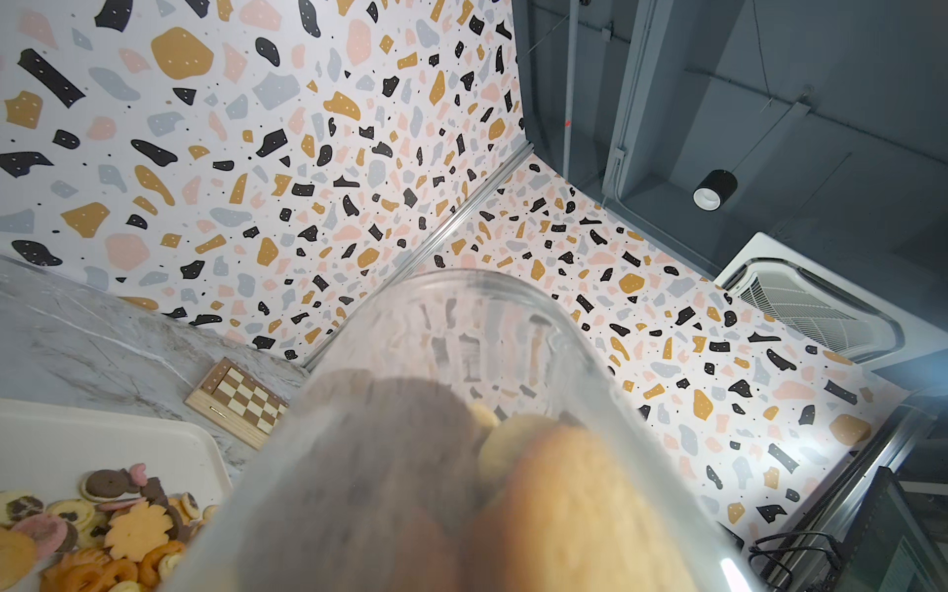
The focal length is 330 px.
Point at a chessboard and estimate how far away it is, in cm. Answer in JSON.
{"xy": [232, 399], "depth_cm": 50.4}
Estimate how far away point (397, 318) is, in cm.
11.6
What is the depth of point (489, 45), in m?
0.759
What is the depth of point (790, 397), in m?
0.707
